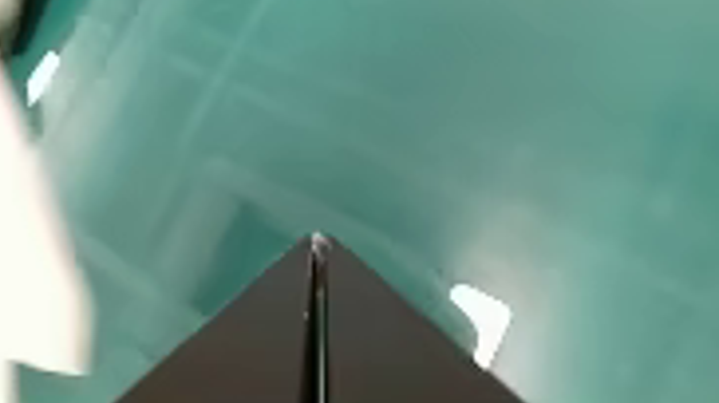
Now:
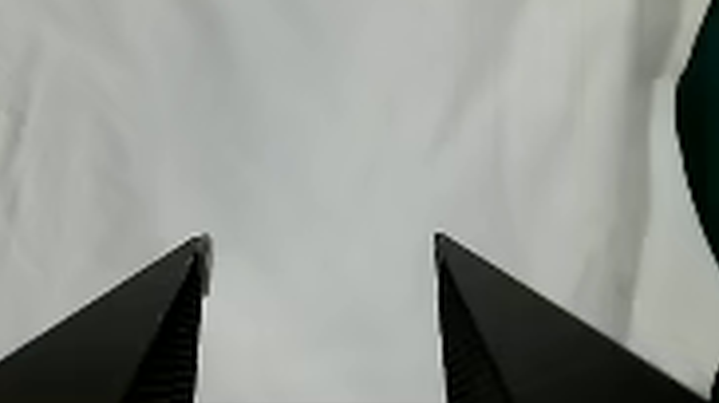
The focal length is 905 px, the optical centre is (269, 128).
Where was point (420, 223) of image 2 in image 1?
out of view
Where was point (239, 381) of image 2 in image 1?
out of view
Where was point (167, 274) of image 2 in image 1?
on the gripper
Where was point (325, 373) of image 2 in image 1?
out of view
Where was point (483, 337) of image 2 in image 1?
on the gripper
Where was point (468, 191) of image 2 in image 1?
out of view
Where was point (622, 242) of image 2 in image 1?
out of view
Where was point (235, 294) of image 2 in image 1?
out of view
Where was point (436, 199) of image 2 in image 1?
out of view
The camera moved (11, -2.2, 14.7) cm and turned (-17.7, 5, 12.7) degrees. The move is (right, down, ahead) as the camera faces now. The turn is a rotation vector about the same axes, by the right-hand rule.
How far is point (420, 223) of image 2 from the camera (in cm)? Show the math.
Match in image 1: out of view, so can't triangulate
Depth ≈ 36.7 cm
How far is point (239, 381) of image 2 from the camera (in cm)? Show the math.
Match in image 1: out of view, so can't triangulate
Depth ≈ 40.1 cm
